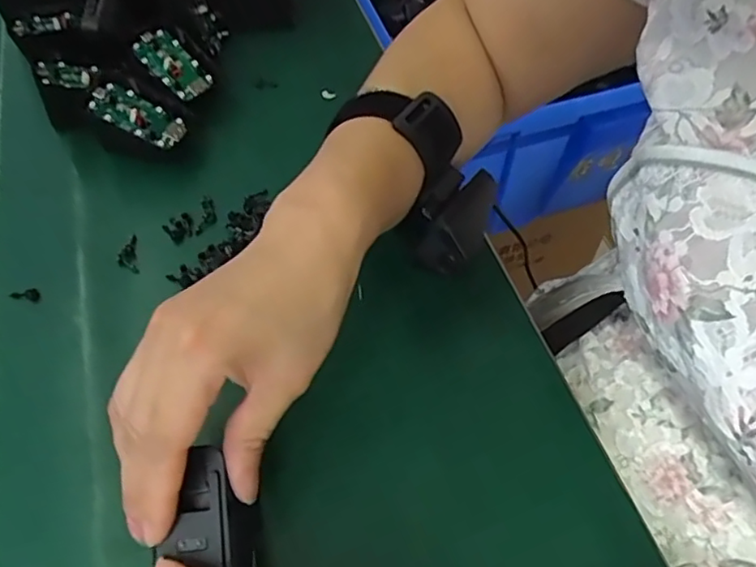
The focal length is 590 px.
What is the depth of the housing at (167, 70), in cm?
43.5
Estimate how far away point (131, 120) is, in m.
0.402
